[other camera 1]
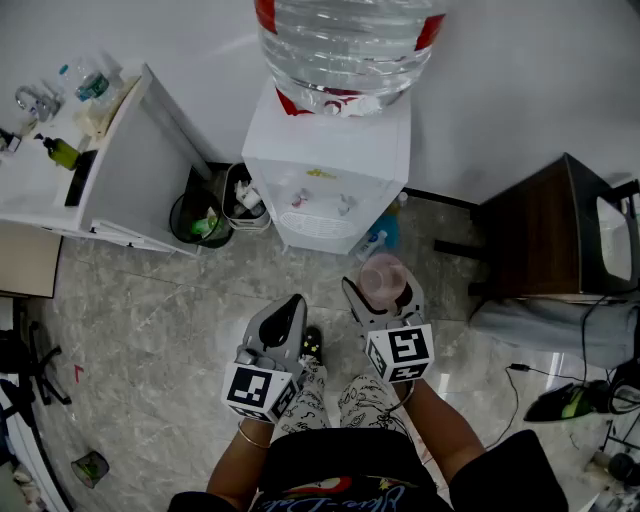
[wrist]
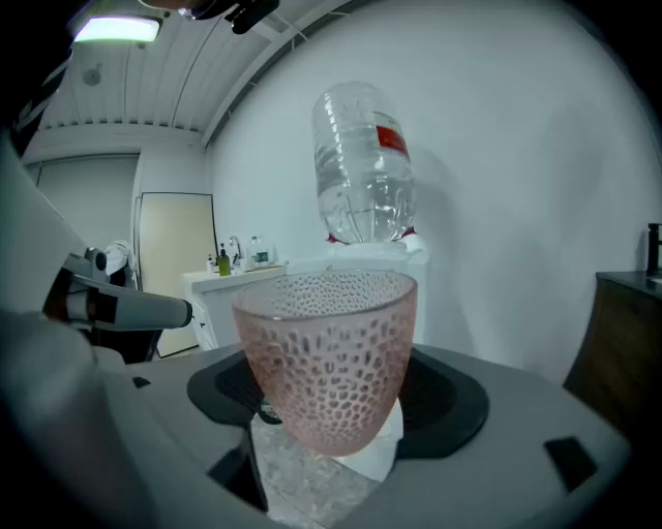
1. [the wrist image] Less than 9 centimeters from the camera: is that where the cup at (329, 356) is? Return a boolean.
true
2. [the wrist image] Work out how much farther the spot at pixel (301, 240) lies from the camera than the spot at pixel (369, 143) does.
~45.7 centimeters
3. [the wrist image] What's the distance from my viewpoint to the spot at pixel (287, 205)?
~75.5 centimeters
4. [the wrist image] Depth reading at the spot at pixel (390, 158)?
~27.8 centimeters
